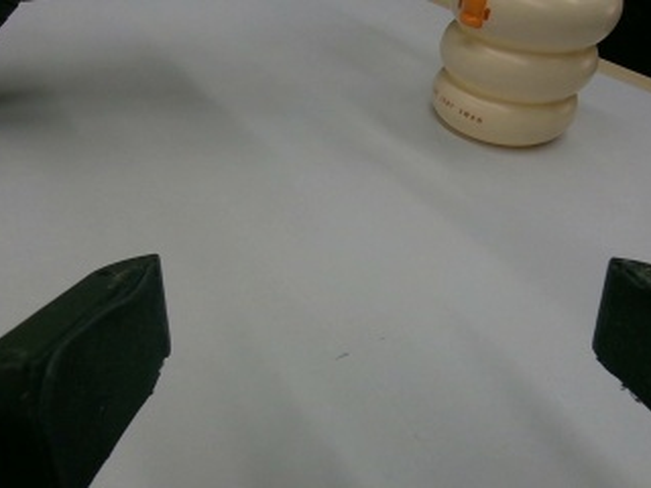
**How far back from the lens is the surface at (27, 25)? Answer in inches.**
From the lens, the surface at (27, 25) is about 17.2 in away.

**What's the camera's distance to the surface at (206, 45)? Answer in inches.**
The depth of the surface at (206, 45) is 16.3 in.

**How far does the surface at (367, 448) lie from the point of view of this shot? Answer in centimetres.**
Along the camera's viewing axis, the surface at (367, 448) is 15.4 cm out.

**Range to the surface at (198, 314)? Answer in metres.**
The surface at (198, 314) appears at a camera distance of 0.195 m.

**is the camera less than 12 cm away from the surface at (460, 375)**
No.

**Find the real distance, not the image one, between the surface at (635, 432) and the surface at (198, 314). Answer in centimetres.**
In the real scene, the surface at (635, 432) and the surface at (198, 314) are separated by 17.9 cm, point to point.

